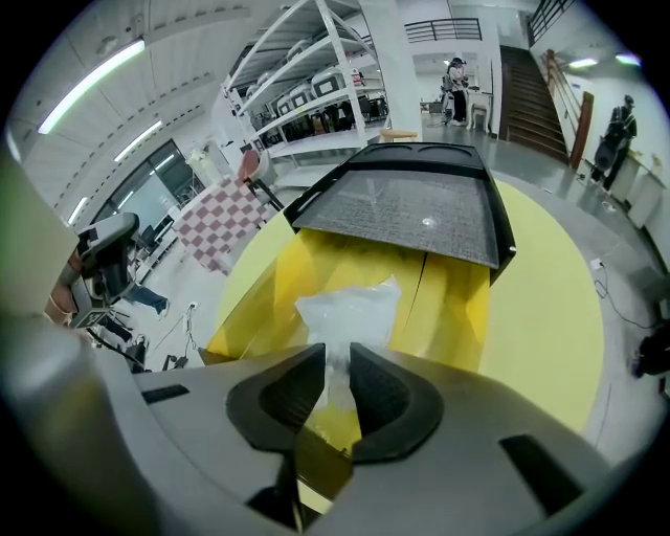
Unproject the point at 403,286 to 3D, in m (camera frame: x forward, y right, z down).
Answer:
(0.161, 0.072, 0.021)

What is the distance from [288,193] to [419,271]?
2769 millimetres

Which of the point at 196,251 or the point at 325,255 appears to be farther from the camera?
the point at 196,251

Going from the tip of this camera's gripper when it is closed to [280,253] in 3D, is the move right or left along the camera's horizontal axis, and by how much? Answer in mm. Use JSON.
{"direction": "left", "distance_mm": 59}

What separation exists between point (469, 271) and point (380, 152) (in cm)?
23.4

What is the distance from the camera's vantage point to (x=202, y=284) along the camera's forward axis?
6.092ft

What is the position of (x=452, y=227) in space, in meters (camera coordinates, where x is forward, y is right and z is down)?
(0.113, 0.098, -0.033)

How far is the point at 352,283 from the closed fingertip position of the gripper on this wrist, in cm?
8.8

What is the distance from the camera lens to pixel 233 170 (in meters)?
4.081

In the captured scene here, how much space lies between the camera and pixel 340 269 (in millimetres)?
199

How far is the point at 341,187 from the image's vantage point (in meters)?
0.205

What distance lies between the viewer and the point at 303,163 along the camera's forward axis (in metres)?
2.806

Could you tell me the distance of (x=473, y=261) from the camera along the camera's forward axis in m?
0.089

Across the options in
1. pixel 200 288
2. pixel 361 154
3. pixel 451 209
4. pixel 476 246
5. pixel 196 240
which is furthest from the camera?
pixel 200 288

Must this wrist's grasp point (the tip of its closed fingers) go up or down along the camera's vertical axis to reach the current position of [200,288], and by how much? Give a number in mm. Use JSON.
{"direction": "down", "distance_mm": 253}

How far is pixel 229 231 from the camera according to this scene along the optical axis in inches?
46.31

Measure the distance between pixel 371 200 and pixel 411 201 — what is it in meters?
0.045

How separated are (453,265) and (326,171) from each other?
2.428 m

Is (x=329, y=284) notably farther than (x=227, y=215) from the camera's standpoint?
No

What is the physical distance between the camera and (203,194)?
1.046 meters

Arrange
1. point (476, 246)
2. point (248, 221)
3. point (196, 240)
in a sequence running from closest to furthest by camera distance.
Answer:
point (476, 246) → point (196, 240) → point (248, 221)

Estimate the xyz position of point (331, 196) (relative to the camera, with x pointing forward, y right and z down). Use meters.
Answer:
(0.197, -0.006, -0.093)

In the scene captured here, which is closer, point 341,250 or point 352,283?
point 352,283

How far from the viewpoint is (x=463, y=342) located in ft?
0.332

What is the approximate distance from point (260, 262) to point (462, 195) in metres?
0.317

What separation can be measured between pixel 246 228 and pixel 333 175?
4.307ft

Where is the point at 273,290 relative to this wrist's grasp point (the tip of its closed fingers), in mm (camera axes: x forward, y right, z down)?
(74, -67, -25)
